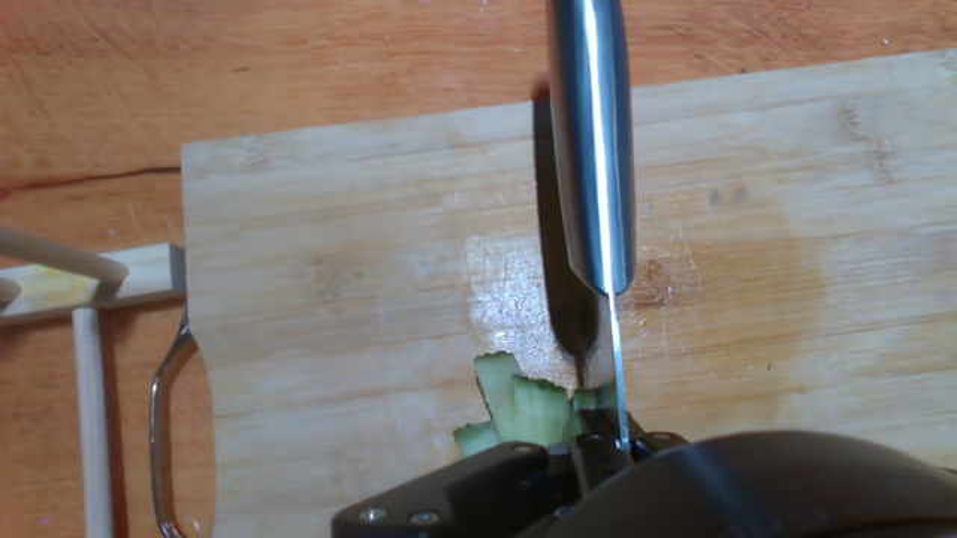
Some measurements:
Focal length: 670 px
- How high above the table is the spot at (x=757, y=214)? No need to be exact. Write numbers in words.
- Two centimetres
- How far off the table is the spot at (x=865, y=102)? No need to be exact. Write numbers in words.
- Two centimetres
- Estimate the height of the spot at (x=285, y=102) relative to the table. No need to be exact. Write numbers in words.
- Zero centimetres
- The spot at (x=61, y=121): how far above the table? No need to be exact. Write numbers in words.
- Zero centimetres
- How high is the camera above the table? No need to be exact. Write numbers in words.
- Twenty-eight centimetres
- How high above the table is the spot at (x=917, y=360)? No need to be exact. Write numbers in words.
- Two centimetres
